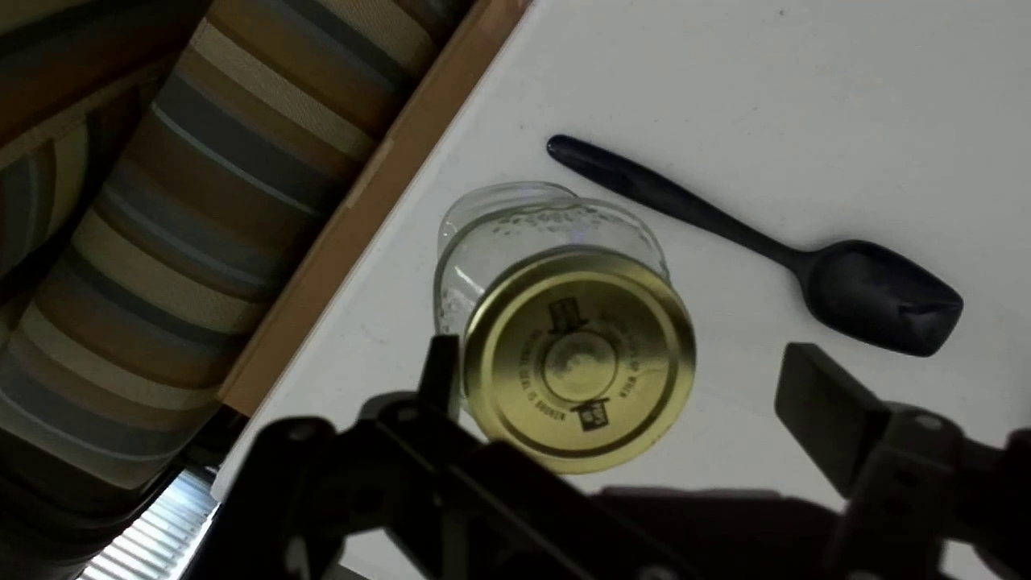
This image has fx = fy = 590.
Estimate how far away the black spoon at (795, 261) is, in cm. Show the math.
True size ≈ 24.3 cm
Opposite edges: (551, 156), (953, 329)
Size in pixels = sqrt((953 - 551)^2 + (329 - 156)^2) = 438 px
Distance = focal length * true size / size in pixels = 590 * 24.3 / 438 = 32.7 cm
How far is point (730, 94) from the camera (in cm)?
32.1
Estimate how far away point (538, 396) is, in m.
0.16
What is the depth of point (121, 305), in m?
0.36
